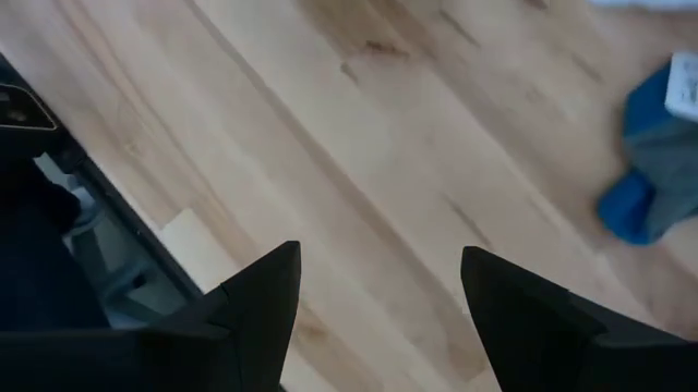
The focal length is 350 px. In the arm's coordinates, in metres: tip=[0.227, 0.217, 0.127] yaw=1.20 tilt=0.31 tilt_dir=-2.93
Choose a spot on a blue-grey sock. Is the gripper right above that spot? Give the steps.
Blue-grey sock: pixel (654, 173)
Where the gripper would land: (400, 206)
Gap right in the image ≈ 0.144 m
Gap up in the image ≈ 0.024 m
Image right, in the arm's axes = (cos(yaw), sin(yaw)) = (cos(1.20), sin(1.20)) = (0.362, 0.932)
Image up, in the arm's axes = (-sin(yaw), cos(yaw)) = (-0.932, 0.362)
Move = gap right × image right + gap up × image up = 0.144 × (0.362, 0.932) + 0.024 × (-0.932, 0.362) = (0.030, 0.143) m
Target = tip + move = (0.227, 0.217) + (0.030, 0.143) = (0.257, 0.360) m
Length of the move = √(0.030² + 0.143²) = 0.146 m
Lined up (within 0.02 m)? 0.146 ≥ 0.02, so no
